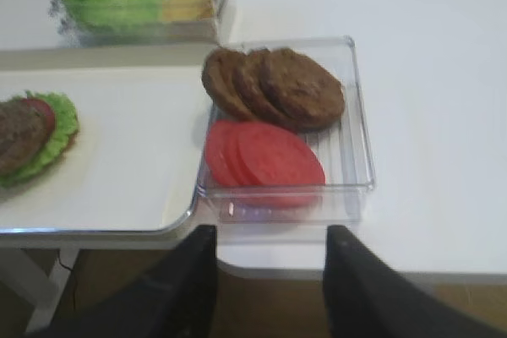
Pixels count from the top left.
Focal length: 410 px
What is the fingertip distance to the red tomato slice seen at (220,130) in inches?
9.1

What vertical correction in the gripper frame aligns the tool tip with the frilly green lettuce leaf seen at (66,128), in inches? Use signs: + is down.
1.7

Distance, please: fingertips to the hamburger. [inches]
13.7

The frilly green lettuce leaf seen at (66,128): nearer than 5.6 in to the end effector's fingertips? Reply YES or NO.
NO

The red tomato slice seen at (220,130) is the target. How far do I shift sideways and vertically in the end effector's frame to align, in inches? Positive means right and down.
(-1.6, 1.1)

